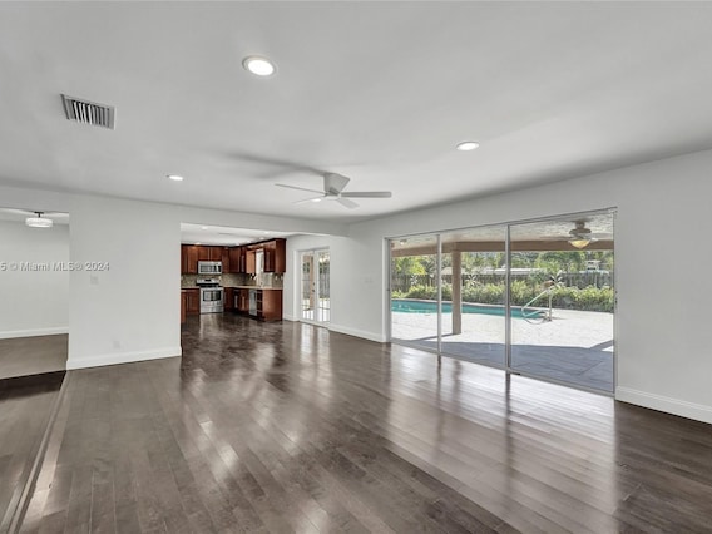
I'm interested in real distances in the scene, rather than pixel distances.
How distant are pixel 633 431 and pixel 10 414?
6.01 metres

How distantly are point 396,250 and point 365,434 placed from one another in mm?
4309

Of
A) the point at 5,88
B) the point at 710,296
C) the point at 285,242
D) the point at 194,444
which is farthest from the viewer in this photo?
the point at 285,242

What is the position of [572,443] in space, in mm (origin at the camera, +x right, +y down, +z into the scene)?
(1731, 1413, 2811)

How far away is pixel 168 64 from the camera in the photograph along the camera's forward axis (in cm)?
184

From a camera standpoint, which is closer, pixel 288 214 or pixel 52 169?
pixel 52 169

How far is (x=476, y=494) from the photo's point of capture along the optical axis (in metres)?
2.14

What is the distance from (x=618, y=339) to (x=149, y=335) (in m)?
6.25

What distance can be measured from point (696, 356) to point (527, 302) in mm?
1715

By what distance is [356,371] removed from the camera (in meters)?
4.77

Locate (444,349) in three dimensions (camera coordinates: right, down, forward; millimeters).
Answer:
(1468, 1372, 5811)

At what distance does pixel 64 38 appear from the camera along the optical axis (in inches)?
63.7

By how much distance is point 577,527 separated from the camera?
188cm

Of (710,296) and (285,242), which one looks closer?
(710,296)

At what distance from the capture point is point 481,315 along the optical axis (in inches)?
210

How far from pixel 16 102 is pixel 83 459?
2.50 metres

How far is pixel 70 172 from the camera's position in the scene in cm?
376

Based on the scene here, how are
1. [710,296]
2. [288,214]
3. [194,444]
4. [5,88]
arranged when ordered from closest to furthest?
[5,88] → [194,444] → [710,296] → [288,214]

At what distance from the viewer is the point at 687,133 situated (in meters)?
2.82

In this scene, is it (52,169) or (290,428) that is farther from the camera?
(52,169)

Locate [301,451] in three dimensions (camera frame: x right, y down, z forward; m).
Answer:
(-0.42, 1.40, 2.62)

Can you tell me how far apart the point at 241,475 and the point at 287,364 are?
284cm

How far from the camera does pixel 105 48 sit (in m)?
1.70
